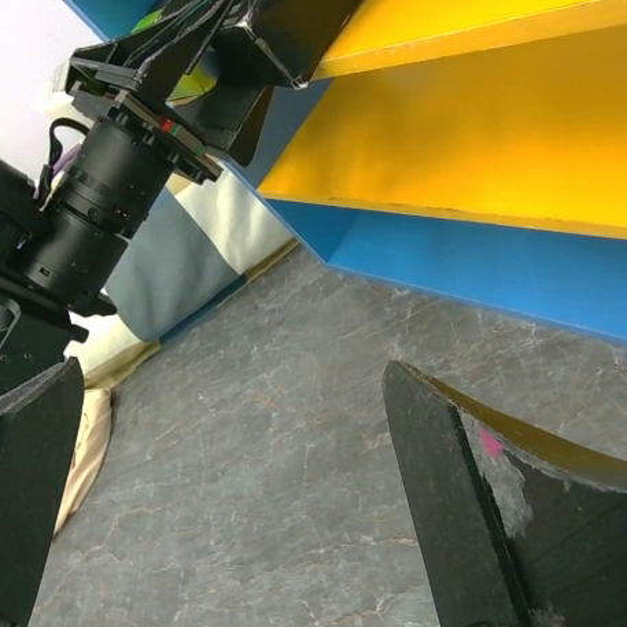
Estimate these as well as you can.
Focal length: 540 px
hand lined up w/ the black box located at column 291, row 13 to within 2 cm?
Nope.
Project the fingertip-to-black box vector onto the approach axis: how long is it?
21.7 cm.
